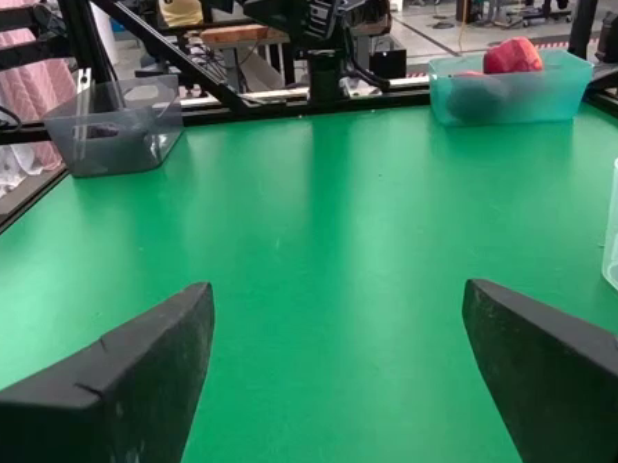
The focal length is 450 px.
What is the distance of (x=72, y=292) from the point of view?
0.38 metres

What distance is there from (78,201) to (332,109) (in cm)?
42.6

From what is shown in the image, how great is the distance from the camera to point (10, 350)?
1.063 ft

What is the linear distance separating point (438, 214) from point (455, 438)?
0.25 meters

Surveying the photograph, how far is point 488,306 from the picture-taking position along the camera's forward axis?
0.310 ft

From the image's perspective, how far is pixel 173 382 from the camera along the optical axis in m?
0.08

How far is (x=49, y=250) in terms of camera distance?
450mm

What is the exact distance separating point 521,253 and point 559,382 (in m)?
0.34

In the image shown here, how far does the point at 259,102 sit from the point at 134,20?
237 millimetres

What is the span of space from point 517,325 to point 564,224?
382mm

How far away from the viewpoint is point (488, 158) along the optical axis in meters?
0.55

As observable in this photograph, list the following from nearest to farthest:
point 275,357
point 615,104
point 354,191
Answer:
1. point 275,357
2. point 354,191
3. point 615,104

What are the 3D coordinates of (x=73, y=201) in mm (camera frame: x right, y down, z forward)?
(-298, -38, 549)

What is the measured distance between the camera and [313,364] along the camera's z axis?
28.5cm

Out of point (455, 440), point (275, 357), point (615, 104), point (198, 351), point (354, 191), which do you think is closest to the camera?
point (198, 351)

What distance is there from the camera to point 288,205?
0.49m

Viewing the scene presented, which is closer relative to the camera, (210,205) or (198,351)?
(198,351)

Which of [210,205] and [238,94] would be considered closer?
[210,205]

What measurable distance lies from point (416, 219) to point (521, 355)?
1.204 feet

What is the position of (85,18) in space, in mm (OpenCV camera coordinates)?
(-357, -339, 688)

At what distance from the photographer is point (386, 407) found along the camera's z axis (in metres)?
0.25

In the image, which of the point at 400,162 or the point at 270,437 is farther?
the point at 400,162

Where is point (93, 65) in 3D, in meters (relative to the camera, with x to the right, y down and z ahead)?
(-0.361, -0.278, 0.725)
